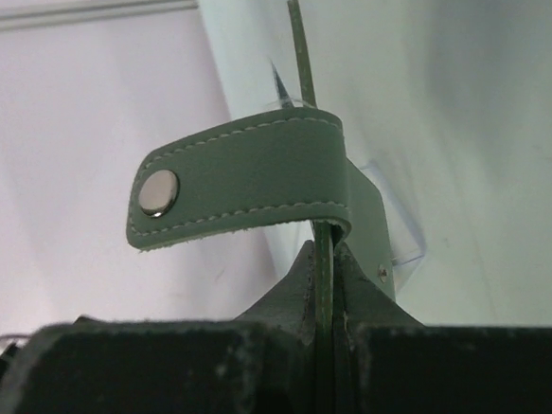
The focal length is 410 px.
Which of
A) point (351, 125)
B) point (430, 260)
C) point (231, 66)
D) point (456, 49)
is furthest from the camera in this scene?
point (231, 66)

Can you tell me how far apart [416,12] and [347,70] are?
10.4 cm

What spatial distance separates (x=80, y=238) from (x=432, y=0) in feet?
2.739

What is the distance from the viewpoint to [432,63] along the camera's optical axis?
22.6 centimetres

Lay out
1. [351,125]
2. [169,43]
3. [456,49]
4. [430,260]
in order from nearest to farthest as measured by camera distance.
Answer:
[456,49], [430,260], [351,125], [169,43]

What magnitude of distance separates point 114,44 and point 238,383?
0.989 metres

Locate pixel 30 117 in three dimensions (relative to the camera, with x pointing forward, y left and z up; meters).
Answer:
(0.860, 0.477, 0.177)

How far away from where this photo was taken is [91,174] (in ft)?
2.889

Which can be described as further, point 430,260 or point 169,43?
point 169,43

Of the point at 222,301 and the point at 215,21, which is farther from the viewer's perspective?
the point at 222,301

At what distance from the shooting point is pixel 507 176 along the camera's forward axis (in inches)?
7.67

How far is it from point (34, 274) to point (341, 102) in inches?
29.88

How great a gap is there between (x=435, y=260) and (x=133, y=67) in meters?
0.814

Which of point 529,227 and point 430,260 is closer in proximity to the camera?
point 529,227

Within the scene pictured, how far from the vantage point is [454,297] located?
10.79 inches

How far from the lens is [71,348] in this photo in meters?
0.036

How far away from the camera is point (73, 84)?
2.873ft

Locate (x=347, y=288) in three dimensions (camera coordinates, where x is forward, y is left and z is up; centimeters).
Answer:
(9.6, -1.7, -1.9)

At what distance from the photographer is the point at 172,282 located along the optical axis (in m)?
0.912

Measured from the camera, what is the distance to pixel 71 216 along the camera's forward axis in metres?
0.872

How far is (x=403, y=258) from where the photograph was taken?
1.072ft

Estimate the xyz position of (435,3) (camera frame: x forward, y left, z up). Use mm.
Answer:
(210, -86, 111)

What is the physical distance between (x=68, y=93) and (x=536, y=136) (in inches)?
35.57
